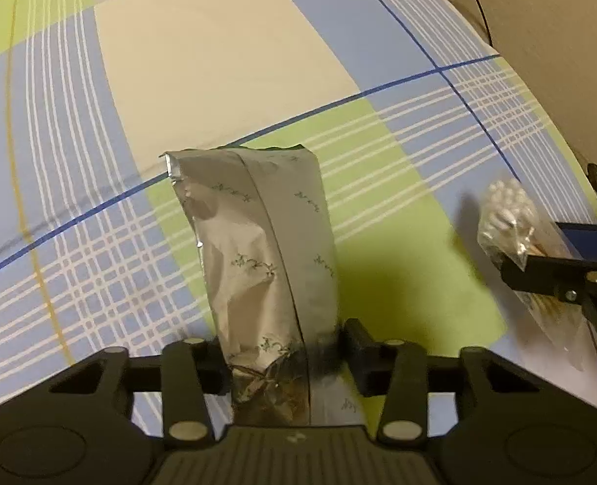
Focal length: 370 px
Please identify which of the swab bag near (508, 220) and the point at (367, 167) is nearest the camera.
swab bag near (508, 220)

Estimate the distance from the camera to the checked tablecloth near (217, 54). Answer in cm.
20.9

Give me the range from the camera to the point at (85, 220). Answer in cm.
16.9

Am I right that the point at (22, 324) is closer to the camera than the point at (199, 178), or not?
No.

Does the silver foil pouch near (256, 245) lie farther from the camera than the point at (78, 123)?
No.

The point at (450, 145) is how far from the camera? Answer in cm.
21.9

What distance separates the point at (546, 350) from the camera? Answer in cm.
19.1

Measure how far the silver foil pouch near (256, 245) and the checked tablecloth near (217, 54) are from each other. Answer in cm.
15.3

